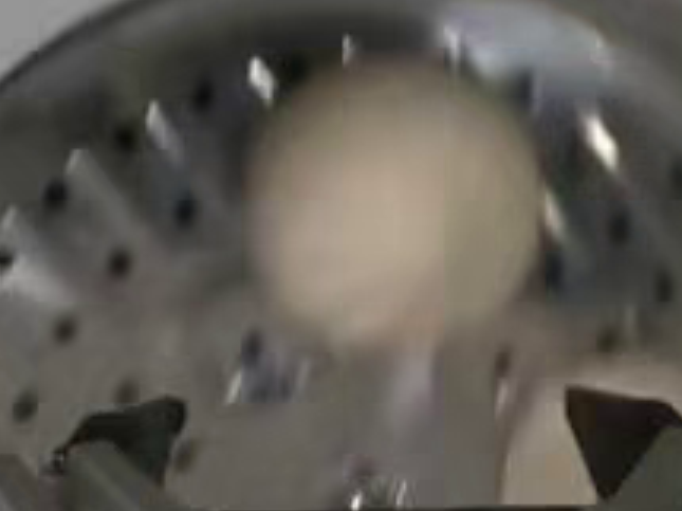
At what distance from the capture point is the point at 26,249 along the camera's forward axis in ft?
0.887

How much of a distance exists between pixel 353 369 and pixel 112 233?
0.076 m

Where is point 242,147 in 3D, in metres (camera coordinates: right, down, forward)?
(-0.025, -0.028, 0.270)

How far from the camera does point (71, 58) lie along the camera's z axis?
0.809ft

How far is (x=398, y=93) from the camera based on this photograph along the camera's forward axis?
0.812 ft

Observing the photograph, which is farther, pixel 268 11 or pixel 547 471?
pixel 547 471

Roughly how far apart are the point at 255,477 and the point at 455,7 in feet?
0.461

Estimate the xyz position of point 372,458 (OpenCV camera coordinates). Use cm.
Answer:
(0.9, 5.7, 30.3)

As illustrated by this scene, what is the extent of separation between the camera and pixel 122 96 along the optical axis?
0.856 feet

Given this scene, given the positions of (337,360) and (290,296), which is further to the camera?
(337,360)

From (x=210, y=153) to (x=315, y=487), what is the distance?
10.0 cm

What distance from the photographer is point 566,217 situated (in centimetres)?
29.5

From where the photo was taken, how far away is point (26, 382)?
283 millimetres

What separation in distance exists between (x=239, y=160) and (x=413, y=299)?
0.061 meters

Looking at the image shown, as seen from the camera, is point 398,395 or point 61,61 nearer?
point 61,61

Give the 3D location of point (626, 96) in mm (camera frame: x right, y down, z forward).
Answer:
(79, -44, 286)

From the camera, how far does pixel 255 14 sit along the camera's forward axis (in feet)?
0.839

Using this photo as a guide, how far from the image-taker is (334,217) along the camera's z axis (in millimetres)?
243

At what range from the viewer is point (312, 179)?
0.802ft

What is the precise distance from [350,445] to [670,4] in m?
0.151

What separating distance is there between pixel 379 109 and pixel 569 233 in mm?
81
